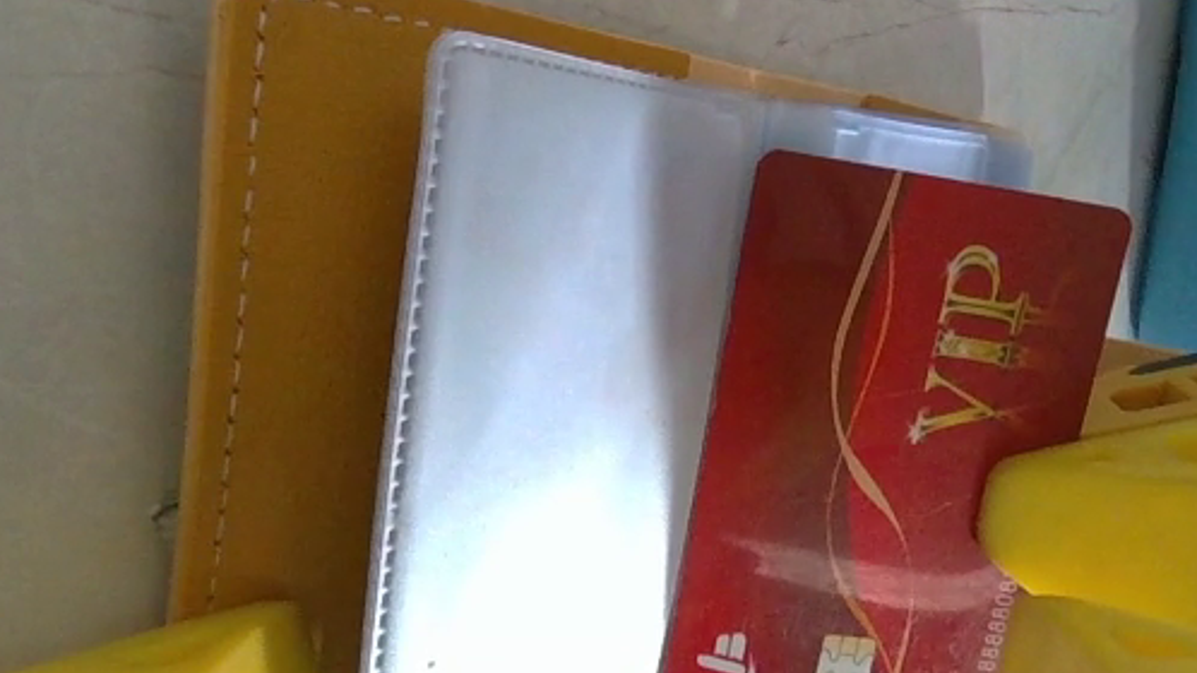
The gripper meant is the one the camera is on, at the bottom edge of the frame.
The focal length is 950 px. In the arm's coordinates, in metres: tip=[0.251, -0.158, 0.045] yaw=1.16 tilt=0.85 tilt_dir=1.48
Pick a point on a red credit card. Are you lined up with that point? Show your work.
Red credit card: pixel (916, 325)
Where the gripper would land, going straight down: (521, 582)
Gap right in the picture ≈ 0.058 m
Gap up in the picture ≈ 0.022 m
Picture right, in the arm's axes = (cos(yaw), sin(yaw)) = (cos(1.16), sin(1.16)) = (0.399, 0.917)
Picture up, in the arm's axes = (-sin(yaw), cos(yaw)) = (-0.917, 0.399)
Move = gap right × picture right + gap up × picture up = 0.058 × (0.399, 0.917) + 0.022 × (-0.917, 0.399) = (0.003, 0.062) m
Goal = tip + move = (0.251, -0.158) + (0.003, 0.062) = (0.254, -0.096) m
Distance to move = √(0.003² + 0.062²) = 0.062 m
Lined up (within 0.02 m)? 0.062 ≥ 0.02, so no
